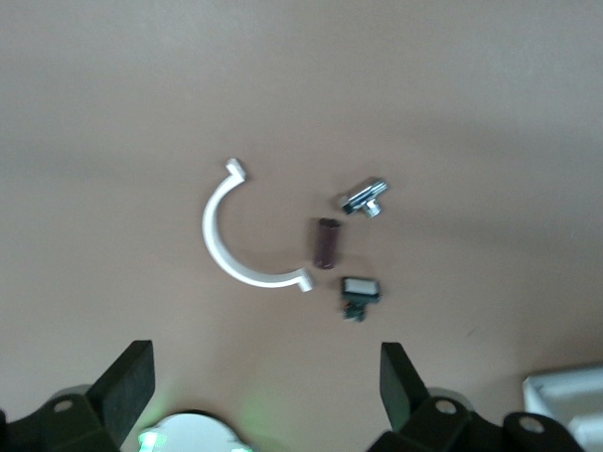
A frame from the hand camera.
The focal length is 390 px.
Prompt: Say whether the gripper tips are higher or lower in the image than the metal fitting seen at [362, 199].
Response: lower

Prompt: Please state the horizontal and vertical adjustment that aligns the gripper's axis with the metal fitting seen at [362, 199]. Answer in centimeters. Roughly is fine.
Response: 10 to the right / 6 up

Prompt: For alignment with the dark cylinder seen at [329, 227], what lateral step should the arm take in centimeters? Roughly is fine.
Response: 6 to the right

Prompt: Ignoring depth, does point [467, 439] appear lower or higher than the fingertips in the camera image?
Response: lower

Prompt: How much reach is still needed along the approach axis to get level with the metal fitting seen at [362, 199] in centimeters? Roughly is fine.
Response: 31

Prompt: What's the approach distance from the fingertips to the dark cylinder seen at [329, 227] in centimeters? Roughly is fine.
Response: 32

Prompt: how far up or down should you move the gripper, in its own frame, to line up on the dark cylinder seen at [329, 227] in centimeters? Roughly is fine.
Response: 2 up

